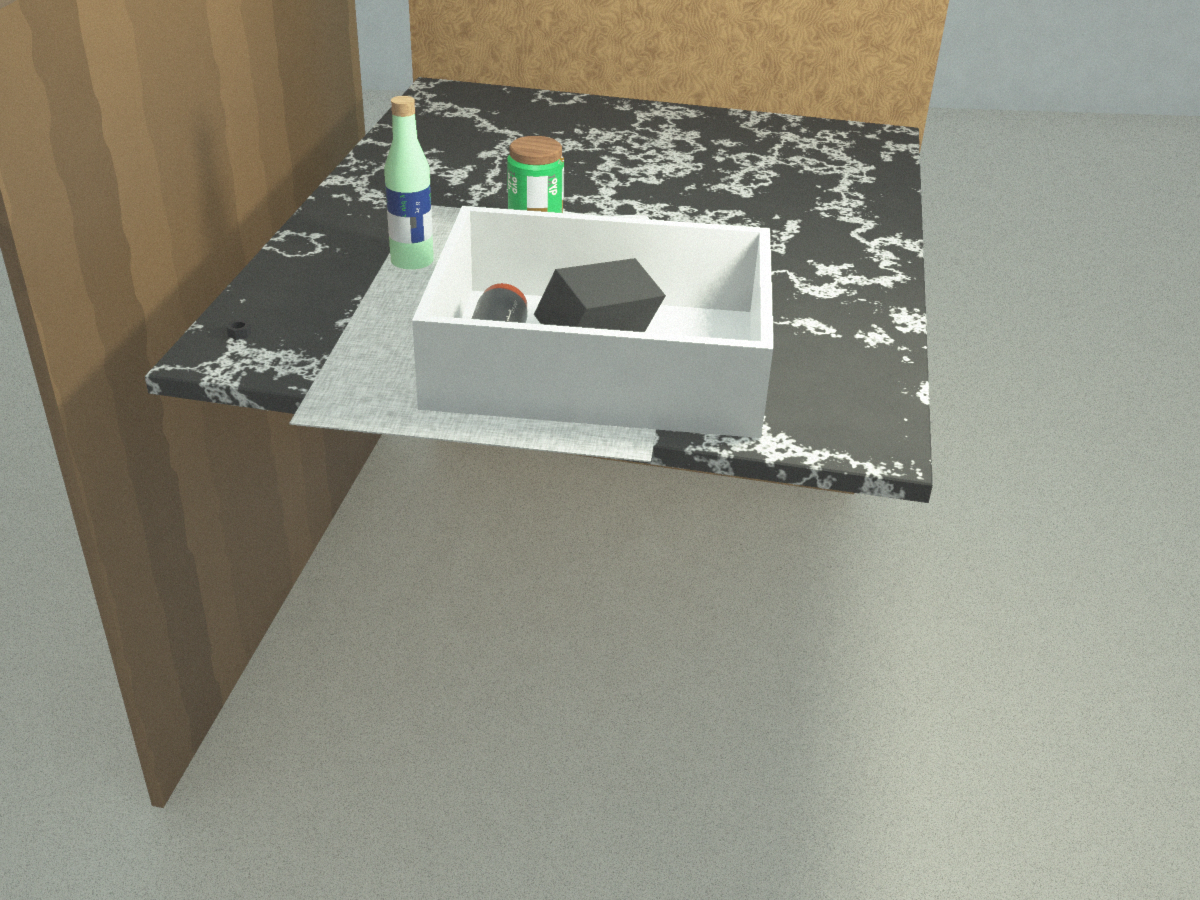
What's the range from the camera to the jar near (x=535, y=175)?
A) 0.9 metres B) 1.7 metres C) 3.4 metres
B
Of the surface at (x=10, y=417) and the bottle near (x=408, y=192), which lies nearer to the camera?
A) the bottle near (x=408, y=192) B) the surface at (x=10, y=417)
A
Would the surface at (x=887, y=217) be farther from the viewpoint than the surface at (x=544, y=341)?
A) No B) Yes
B
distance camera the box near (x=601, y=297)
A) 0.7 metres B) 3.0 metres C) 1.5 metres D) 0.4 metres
C
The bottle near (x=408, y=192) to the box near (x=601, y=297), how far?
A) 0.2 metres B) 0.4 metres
B
